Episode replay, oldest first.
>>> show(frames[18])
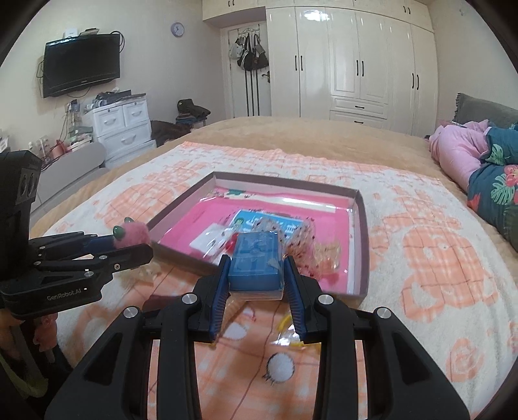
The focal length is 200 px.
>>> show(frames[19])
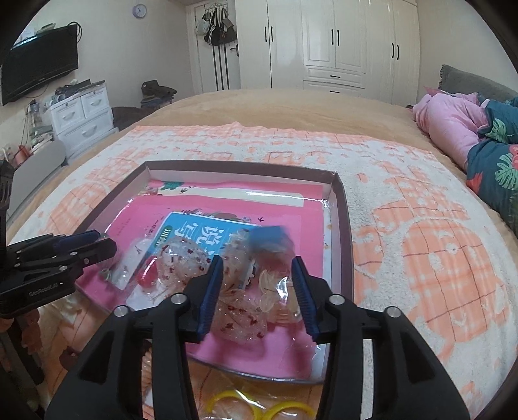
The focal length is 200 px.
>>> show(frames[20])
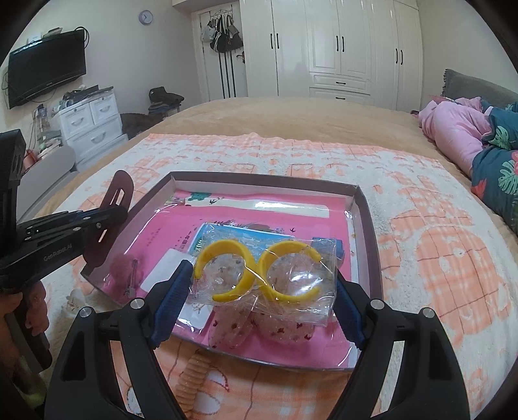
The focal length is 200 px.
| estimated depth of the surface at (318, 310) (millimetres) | 88 |
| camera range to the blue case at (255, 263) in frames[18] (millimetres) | 110 |
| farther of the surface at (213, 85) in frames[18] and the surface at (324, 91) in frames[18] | surface at (213, 85) in frames[18] |
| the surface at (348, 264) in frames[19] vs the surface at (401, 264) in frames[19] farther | surface at (401, 264) in frames[19] |
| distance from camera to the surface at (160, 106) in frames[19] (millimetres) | 1838 |
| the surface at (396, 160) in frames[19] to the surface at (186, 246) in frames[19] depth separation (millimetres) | 195 |
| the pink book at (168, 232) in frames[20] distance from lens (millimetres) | 254 |
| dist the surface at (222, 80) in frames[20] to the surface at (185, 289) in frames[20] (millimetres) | 3402 |
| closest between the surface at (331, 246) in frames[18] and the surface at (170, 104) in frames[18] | surface at (331, 246) in frames[18] |
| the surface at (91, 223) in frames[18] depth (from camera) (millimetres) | 328 |
